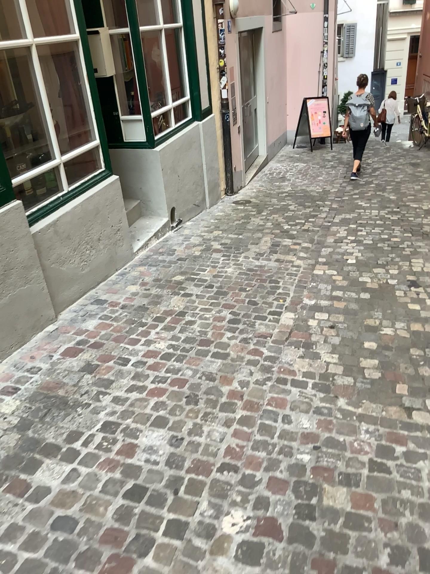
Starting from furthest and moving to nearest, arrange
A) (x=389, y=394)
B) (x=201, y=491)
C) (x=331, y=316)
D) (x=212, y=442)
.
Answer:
1. (x=331, y=316)
2. (x=389, y=394)
3. (x=212, y=442)
4. (x=201, y=491)

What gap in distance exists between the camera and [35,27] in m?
3.26

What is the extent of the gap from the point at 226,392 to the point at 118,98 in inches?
130

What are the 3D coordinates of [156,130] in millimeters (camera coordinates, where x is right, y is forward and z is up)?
(-588, 4895, 1546)

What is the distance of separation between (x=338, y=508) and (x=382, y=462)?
32 centimetres

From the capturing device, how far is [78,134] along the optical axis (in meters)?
3.62

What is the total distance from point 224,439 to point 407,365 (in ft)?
3.77

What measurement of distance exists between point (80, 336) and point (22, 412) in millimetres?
755

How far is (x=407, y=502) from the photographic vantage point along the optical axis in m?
1.77

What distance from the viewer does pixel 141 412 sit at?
2.31 meters

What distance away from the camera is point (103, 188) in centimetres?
377

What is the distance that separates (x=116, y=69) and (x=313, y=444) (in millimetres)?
3815

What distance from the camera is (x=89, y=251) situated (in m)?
3.59

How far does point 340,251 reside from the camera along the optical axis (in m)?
4.32

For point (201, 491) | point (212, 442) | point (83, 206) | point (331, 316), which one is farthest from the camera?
point (83, 206)

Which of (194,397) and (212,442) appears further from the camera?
(194,397)

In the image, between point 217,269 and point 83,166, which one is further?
point 217,269

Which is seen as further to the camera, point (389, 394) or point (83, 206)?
point (83, 206)

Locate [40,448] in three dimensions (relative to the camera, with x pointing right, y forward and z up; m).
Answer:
(-0.76, 2.07, -0.73)

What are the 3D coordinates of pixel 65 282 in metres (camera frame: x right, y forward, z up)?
(-1.03, 3.28, -0.01)

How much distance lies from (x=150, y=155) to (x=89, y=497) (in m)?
3.61

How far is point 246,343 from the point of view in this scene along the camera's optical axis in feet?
9.50

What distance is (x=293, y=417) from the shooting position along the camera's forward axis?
2250mm
